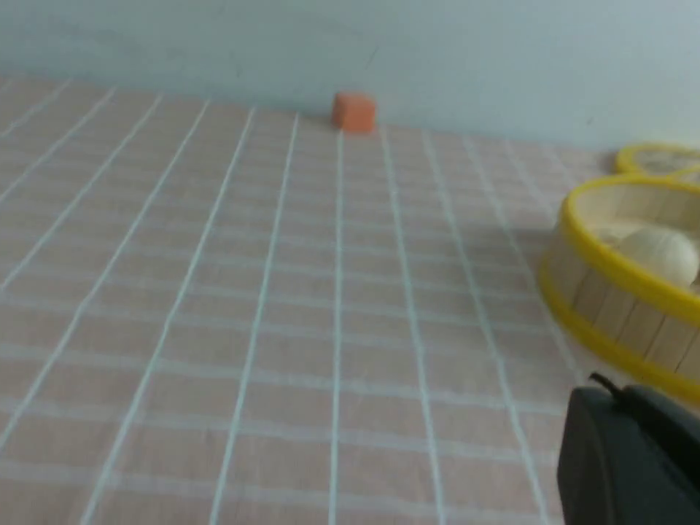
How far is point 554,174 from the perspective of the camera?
2.276ft

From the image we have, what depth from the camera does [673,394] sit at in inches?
15.43

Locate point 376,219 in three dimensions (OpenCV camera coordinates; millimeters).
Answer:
(22, -35, 536)

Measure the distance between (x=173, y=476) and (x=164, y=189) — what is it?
0.29 metres

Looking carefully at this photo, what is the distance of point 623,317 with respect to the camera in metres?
0.40

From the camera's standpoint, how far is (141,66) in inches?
27.81

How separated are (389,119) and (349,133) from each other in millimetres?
77

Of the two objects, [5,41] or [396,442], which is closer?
[396,442]

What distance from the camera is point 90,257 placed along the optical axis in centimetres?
42.2

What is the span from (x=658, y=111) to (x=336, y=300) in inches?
21.69

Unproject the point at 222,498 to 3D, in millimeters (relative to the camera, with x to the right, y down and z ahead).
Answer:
(-54, 100, 278)

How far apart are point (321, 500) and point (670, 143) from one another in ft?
2.30

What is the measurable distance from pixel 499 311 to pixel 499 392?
8.5 centimetres

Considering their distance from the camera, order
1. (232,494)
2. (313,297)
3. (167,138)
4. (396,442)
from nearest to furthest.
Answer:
1. (232,494)
2. (396,442)
3. (313,297)
4. (167,138)

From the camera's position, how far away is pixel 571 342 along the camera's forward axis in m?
0.42

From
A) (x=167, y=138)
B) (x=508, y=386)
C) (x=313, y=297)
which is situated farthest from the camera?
(x=167, y=138)

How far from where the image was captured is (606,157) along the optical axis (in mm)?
772

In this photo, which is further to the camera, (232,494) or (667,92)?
(667,92)

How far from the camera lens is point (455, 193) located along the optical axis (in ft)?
2.00

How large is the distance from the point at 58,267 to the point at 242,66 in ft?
1.25

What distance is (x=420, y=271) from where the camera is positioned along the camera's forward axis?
47.2 centimetres

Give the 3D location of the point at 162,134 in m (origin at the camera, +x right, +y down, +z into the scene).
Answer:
(-0.175, -0.119, 0.617)

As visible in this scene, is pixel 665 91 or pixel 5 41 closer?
pixel 5 41
